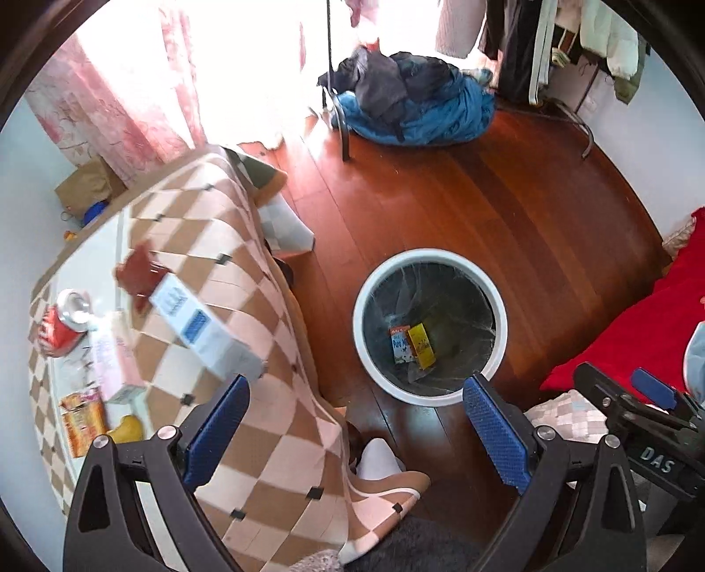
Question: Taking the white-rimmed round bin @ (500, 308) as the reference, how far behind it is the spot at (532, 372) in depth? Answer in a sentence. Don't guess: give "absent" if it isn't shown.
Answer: Behind the white-rimmed round bin @ (500, 308), at a greater camera distance, sits the spot at (532, 372), by 22.0cm.

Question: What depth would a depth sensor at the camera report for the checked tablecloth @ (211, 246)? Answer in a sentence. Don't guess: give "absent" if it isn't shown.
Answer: Along the camera's viewing axis, the checked tablecloth @ (211, 246) is 25.8cm out.

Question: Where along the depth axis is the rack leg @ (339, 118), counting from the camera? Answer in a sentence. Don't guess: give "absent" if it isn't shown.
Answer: Along the camera's viewing axis, the rack leg @ (339, 118) is 74.0cm out.

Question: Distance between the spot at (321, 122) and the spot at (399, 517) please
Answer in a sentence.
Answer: A straight line from the spot at (321, 122) to the spot at (399, 517) would be 122.5cm long.

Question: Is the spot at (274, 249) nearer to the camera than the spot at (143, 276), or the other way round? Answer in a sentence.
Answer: Of the spot at (143, 276) and the spot at (274, 249), the shallower in depth is the spot at (143, 276).

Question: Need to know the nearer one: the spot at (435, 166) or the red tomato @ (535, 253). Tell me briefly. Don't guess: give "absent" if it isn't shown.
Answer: absent

